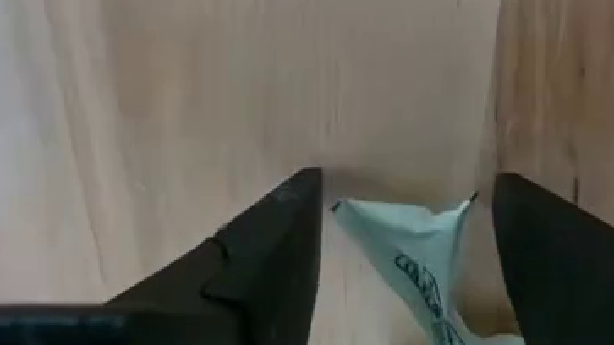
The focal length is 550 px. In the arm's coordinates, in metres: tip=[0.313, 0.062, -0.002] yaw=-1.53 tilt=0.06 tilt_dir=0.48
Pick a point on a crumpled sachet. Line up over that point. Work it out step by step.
Crumpled sachet: pixel (425, 279)
Spot straight below the gripper: (416, 201)
Offset right in the image: about 0.001 m
Offset up in the image: about -0.017 m
Image right, in the arm's axes = (cos(yaw), sin(yaw)) = (cos(-1.53), sin(-1.53)) = (0.041, -0.999)
Image up, in the arm's axes = (-sin(yaw), cos(yaw)) = (0.999, 0.041)
Move = offset right * image right + offset up * image up = 0.001 * (0.041, -0.999) + (-0.017) * (0.999, 0.041) = (-0.017, -0.002) m
New position = tip + move = (0.313, 0.062) + (-0.017, -0.002) = (0.296, 0.060) m
Length of the move = sqrt((-0.017)^2 + (-0.002)^2) = 0.017 m
Lined up already (within 0.02 m)? 0.017 < 0.02, so yes
